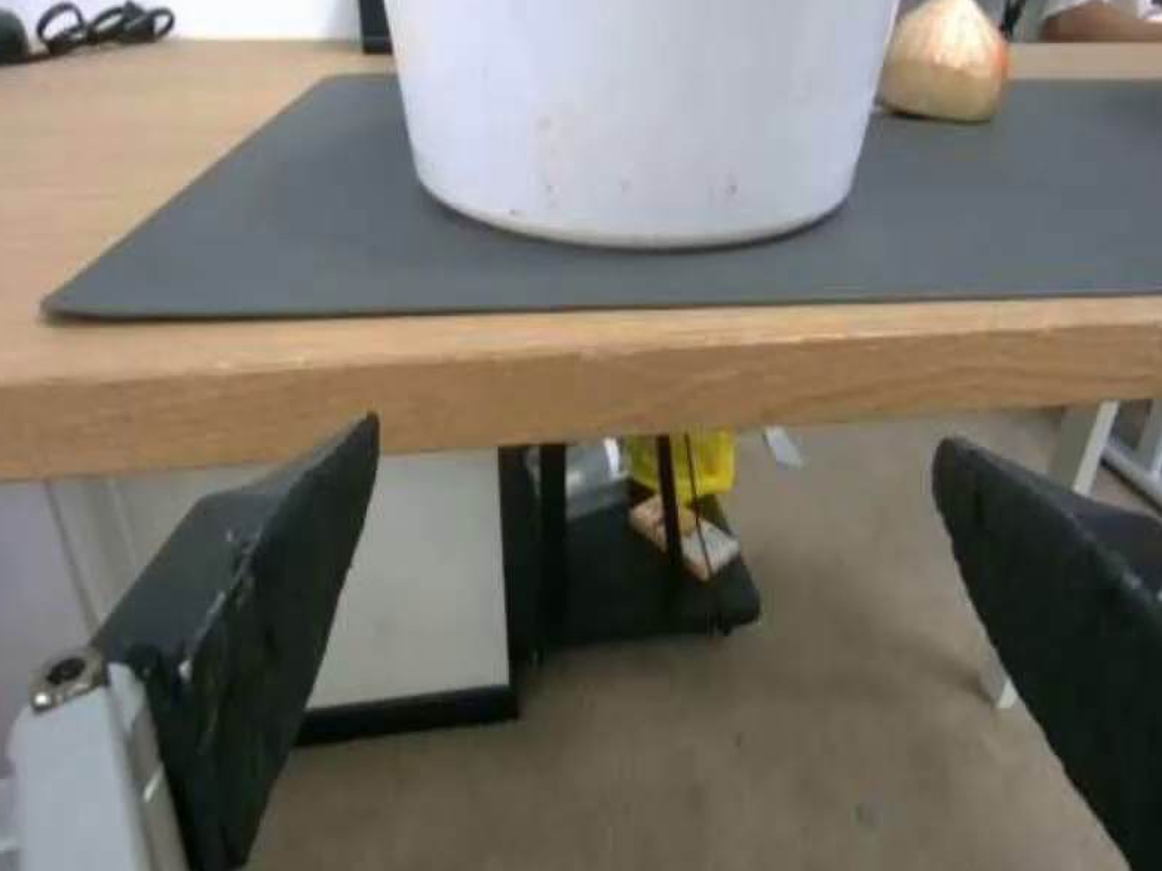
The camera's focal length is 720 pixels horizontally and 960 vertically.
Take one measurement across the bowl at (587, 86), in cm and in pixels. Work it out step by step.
True size ≈ 18.4 cm
Edge pixels: (399, 86), (876, 86)
Size in the image = 876 − 399 = 477 px
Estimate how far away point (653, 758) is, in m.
1.09
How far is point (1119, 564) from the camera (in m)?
0.09
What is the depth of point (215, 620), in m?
0.08
